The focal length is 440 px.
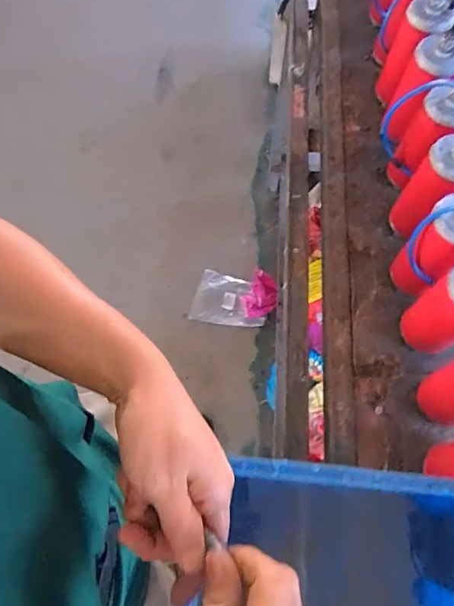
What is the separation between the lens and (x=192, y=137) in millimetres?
1717

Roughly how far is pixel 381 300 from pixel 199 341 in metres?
0.893

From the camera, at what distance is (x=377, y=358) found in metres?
0.648

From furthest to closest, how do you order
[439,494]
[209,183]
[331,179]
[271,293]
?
[209,183]
[271,293]
[331,179]
[439,494]

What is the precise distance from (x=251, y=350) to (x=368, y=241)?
0.802m

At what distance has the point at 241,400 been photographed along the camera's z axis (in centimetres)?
142.8

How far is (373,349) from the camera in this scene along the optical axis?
0.651m

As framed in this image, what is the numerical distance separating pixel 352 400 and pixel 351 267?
215 mm

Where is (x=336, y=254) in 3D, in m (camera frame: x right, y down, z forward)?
(0.180, -0.079, 0.710)

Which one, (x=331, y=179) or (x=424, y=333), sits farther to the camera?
(x=331, y=179)

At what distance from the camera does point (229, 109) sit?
1.653m

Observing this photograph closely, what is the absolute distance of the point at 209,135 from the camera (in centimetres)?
171.1

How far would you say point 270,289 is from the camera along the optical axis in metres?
1.416

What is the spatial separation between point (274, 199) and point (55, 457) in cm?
142.7

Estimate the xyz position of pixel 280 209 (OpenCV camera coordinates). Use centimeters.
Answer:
(19.4, -34.2, 157.5)

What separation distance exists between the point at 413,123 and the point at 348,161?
136 mm

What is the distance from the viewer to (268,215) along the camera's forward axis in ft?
5.387

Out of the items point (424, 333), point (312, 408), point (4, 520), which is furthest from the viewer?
point (312, 408)

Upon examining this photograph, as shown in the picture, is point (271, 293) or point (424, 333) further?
point (271, 293)

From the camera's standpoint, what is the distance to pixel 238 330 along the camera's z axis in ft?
4.828

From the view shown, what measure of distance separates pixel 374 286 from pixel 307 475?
1.141ft

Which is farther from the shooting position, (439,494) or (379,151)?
(379,151)

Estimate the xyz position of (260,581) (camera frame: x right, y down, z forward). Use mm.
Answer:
(20, 165, 260)
